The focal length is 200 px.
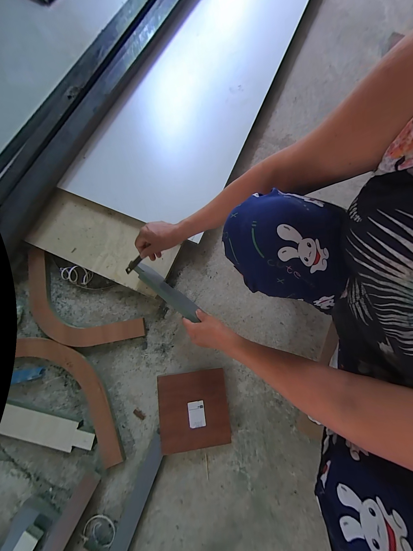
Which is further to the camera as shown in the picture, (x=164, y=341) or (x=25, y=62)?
(x=25, y=62)

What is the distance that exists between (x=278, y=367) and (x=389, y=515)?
16.4cm

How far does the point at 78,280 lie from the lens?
23.51 inches

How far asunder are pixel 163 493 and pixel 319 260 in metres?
0.648

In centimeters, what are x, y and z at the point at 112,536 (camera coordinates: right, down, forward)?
(-21.9, 60.5, 47.1)

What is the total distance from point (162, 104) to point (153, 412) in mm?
932

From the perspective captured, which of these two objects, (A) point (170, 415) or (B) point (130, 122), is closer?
(A) point (170, 415)

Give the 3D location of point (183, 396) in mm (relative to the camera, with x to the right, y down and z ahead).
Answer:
(-60, 311, 524)

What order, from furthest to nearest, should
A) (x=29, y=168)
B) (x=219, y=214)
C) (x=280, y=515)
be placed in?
(x=29, y=168)
(x=280, y=515)
(x=219, y=214)

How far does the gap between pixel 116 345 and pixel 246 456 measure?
442 mm

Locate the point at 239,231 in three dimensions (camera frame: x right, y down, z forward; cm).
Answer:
(3.9, -5.3, 24.4)

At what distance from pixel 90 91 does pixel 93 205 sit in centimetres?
35.7

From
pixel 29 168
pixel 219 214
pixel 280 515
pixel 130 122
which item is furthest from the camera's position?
pixel 130 122

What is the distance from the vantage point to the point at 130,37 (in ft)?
2.142

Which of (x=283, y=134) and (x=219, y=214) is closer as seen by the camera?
(x=219, y=214)

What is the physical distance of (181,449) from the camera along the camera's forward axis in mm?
488

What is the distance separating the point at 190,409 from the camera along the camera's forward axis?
20.26 inches

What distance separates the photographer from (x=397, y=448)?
0.646 feet

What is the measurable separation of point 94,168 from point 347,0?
115.7 centimetres

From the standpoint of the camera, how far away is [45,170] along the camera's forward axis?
0.580 m

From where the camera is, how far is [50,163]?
0.585 metres

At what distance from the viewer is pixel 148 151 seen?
68.7cm

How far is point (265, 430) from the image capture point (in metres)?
0.526
